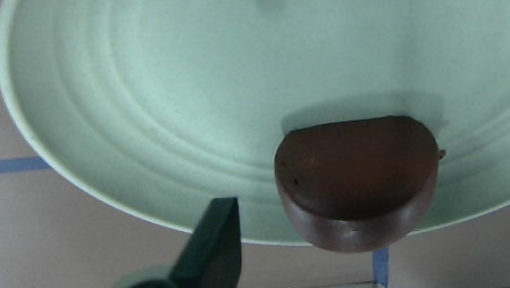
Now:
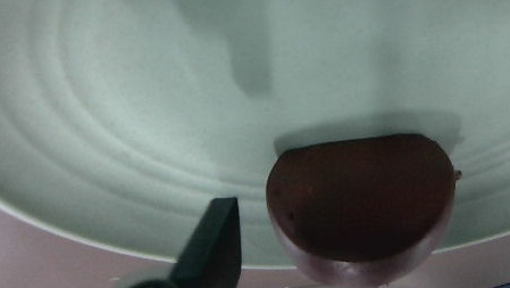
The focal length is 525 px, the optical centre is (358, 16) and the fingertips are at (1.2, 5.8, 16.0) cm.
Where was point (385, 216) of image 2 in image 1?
[377, 183]
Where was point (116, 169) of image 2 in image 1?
[145, 143]
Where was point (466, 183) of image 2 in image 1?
[450, 166]
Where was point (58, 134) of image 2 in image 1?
[101, 106]
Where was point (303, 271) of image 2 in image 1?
[307, 237]
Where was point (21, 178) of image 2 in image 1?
[69, 141]
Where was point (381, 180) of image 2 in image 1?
[374, 153]
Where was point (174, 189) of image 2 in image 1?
[193, 166]
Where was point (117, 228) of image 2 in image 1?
[145, 197]
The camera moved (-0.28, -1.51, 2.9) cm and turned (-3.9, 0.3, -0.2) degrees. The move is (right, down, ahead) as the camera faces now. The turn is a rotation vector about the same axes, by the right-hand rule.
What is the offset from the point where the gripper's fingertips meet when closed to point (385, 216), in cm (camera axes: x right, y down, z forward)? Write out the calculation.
Match in image 1: (377, 183)
Lens distortion: small
With the camera's turn undone = (377, 183) rotated by (3.9, -0.3, 0.2) degrees = (373, 144)
Parallax in y = 144 − 216 = -72 px
Pixels from centre = 144 − 16 = 128 px
Depth = (focal length × move down − pixels from centre × move ahead) ÷ parallax = (525 × (-1.51) − 128 × 2.9) ÷ (-72) = (-792.75 − 371.2) ÷ (-72) = -1163.95 ÷ (-72) = 16.2 cm
Right of the camera = (x − centre x) × depth ÷ focal length = (385 − 358) × 16.2 ÷ 525 = 0.8 cm
Down from the camera = (y − centre y) × depth ÷ focal length = (216 − 16) × 16.2 ÷ 525 = 6.2 cm
From the fingertips = (right, down, depth) − fingertips = (0.8, 6.2, 16.2) − (1.2, 5.8, 16.0) = (-0.4, 0.4, 0.2) cm
Between the fingers? yes
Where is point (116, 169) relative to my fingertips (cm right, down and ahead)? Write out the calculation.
Match in image 1: (145, 143)
Lens distortion: small
With the camera's turn undone = (145, 143) rotated by (3.9, -0.3, 0.2) degrees = (144, 105)
Parallax in y = 105 − 169 = -64 px
Pixels from centre = 105 − 16 = 89 px
Depth = (focal length × move down − pixels from centre × move ahead) ÷ parallax = (525 × (-1.51) − 89 × 2.9) ÷ (-64) = (-792.75 − 258.1) ÷ (-64) = -1050.85 ÷ (-64) = 16.4 cm
Right of the camera = (x − centre x) × depth ÷ focal length = (116 − 358) × 16.4 ÷ 525 = -7.6 cm
Down from the camera = (y − centre y) × depth ÷ focal length = (169 − 16) × 16.4 ÷ 525 = 4.8 cm
From the fingertips = (right, down, depth) − fingertips = (-7.6, 4.8, 16.4) − (1.2, 5.8, 16.0) = (-8.8, -1.0, 0.4) cm
Between the fingers? no
